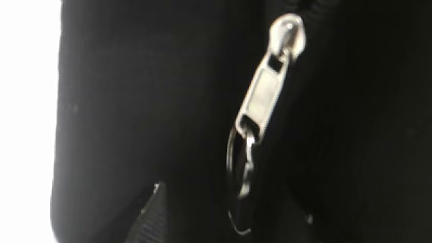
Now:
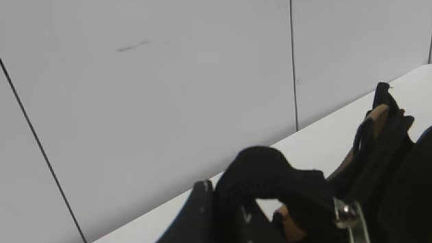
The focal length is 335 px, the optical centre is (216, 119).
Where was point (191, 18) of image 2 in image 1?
out of view
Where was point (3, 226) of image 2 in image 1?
out of view
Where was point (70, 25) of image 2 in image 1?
out of view
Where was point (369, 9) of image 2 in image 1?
out of view
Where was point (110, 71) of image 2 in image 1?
out of view
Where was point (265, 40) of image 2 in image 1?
out of view
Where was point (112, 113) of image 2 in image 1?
out of view
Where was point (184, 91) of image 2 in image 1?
out of view
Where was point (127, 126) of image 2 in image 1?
out of view
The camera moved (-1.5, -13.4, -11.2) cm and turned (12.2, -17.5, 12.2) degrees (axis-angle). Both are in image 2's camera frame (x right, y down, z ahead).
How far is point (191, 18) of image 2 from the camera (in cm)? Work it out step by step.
In image 1: out of view, so can't triangulate
Estimated depth: about 52.2 cm
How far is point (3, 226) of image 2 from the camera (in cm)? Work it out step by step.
In image 1: out of view, so can't triangulate
Estimated depth: about 47.2 cm
